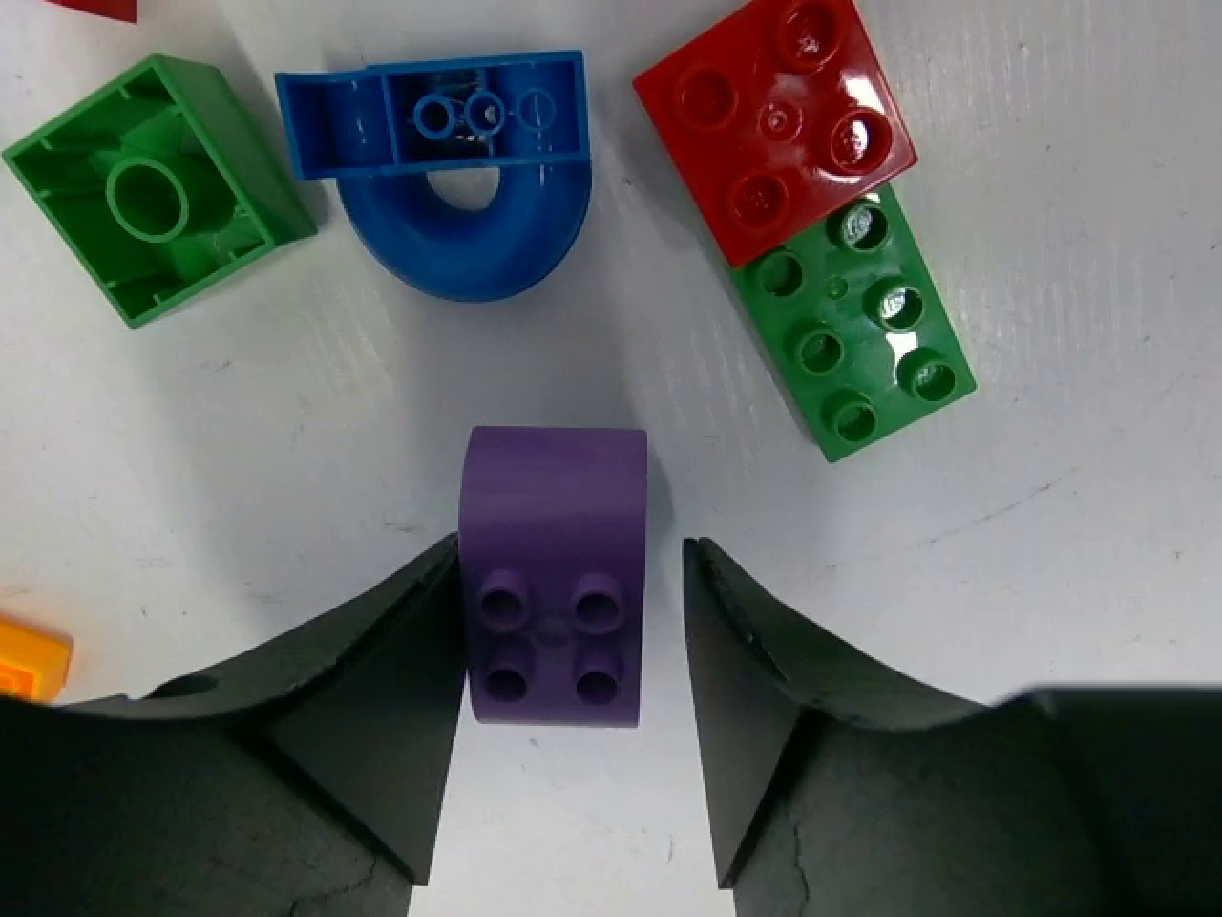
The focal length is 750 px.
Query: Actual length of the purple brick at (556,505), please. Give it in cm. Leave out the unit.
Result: 5.4
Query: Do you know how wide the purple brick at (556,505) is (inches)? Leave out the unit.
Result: 1.2
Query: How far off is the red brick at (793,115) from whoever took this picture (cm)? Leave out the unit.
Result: 10.8
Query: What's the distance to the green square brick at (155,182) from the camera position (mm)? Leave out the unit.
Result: 123
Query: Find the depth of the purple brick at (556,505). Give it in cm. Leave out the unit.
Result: 12.6
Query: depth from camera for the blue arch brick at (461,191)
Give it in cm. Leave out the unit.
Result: 13.8
